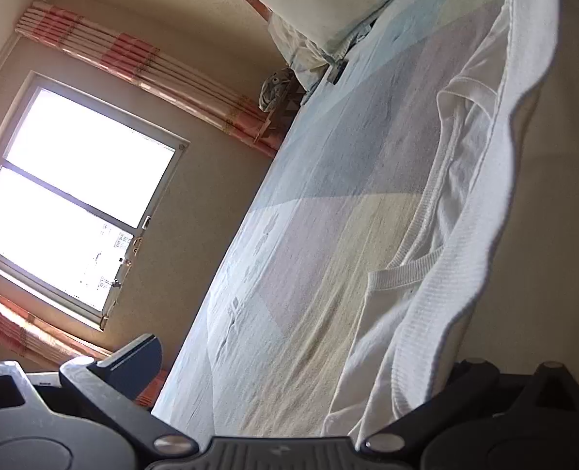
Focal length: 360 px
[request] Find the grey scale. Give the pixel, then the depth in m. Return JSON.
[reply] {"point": null, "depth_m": null}
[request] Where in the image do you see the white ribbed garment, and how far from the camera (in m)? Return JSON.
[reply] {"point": [472, 236], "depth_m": 0.13}
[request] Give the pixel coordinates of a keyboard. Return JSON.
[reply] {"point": null}
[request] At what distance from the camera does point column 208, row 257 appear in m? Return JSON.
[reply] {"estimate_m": 2.29}
